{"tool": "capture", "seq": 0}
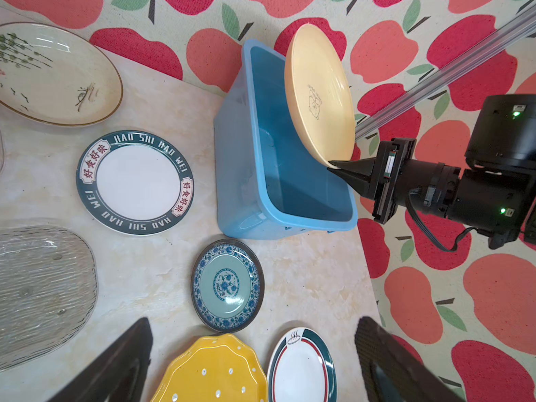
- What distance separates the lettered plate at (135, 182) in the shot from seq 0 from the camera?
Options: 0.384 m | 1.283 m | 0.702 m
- 0.384 m
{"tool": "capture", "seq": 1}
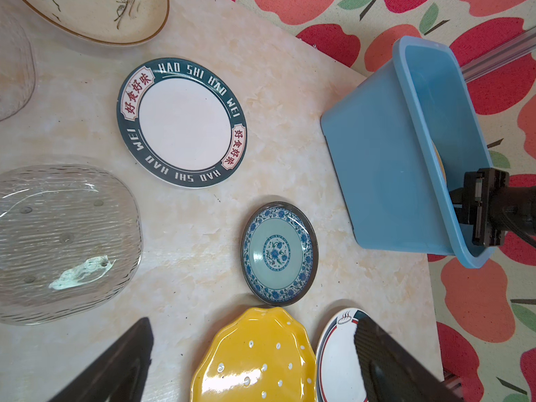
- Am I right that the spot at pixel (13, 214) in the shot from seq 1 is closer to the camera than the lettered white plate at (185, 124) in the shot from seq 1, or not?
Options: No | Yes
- Yes
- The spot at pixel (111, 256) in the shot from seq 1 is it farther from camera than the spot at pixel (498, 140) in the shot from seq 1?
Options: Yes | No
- No
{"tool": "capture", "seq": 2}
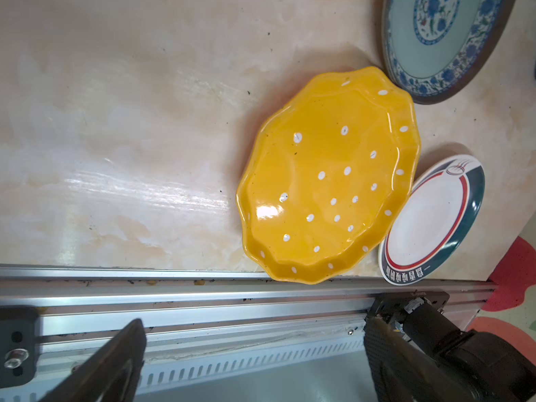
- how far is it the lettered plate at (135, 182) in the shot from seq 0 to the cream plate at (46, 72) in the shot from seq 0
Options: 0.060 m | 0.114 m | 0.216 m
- 0.216 m
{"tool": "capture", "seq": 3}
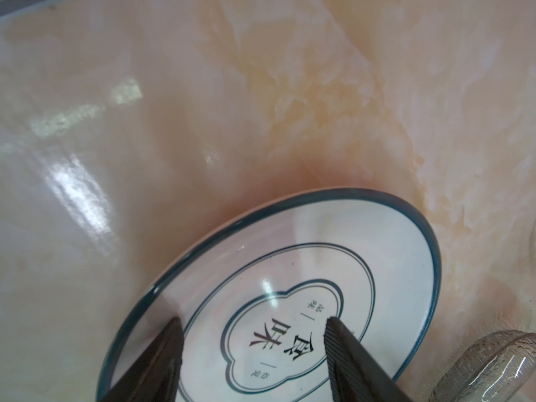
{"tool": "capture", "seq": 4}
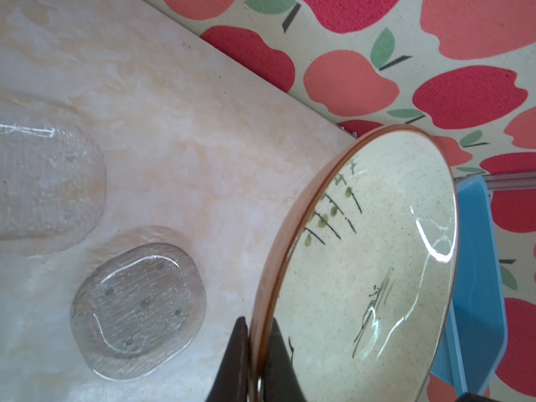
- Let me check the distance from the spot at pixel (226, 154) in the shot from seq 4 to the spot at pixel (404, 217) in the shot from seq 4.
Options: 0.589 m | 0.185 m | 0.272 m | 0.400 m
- 0.272 m
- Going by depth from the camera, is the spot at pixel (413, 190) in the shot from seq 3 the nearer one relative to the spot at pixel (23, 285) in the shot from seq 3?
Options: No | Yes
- No
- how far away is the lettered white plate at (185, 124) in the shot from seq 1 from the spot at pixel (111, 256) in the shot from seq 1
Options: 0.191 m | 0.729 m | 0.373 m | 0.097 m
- 0.191 m
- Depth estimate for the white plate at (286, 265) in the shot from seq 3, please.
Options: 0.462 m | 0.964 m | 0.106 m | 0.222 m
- 0.106 m
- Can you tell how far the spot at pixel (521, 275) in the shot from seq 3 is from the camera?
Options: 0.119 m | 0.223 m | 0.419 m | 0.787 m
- 0.223 m
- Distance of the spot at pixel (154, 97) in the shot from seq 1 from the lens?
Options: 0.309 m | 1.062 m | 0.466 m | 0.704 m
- 0.309 m
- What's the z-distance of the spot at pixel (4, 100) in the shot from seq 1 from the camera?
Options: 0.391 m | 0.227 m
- 0.227 m
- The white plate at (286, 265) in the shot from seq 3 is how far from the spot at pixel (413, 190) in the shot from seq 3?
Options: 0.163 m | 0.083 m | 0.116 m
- 0.083 m
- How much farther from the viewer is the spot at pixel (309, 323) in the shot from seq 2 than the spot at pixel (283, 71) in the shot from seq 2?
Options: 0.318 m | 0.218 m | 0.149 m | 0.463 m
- 0.149 m
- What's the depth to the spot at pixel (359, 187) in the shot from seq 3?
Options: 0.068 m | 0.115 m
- 0.115 m
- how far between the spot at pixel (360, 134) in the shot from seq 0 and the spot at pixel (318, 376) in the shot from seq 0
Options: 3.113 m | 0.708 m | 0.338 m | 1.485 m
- 0.708 m
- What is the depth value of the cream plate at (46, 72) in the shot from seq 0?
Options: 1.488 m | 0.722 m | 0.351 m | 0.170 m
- 0.351 m
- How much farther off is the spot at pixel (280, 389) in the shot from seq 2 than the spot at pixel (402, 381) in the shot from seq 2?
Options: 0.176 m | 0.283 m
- 0.283 m
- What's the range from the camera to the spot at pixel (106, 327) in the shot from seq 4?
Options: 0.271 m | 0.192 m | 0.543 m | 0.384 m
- 0.271 m
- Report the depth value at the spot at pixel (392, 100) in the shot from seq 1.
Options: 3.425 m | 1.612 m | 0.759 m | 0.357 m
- 0.357 m
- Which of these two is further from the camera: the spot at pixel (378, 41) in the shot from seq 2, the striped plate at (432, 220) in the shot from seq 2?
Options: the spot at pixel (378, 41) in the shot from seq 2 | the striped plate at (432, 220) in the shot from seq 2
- the striped plate at (432, 220) in the shot from seq 2
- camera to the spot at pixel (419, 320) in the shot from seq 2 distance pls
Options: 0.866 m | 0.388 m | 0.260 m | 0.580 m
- 0.388 m
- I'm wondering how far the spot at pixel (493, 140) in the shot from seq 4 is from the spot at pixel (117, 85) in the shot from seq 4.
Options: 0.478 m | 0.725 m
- 0.725 m
